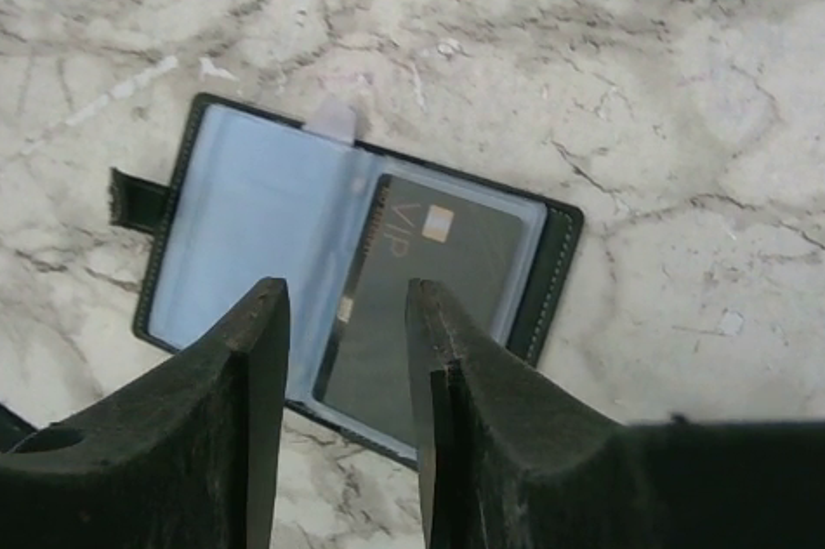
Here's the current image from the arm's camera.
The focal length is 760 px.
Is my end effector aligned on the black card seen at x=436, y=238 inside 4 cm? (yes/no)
No

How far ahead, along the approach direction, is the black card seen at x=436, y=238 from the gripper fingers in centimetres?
7.2 cm

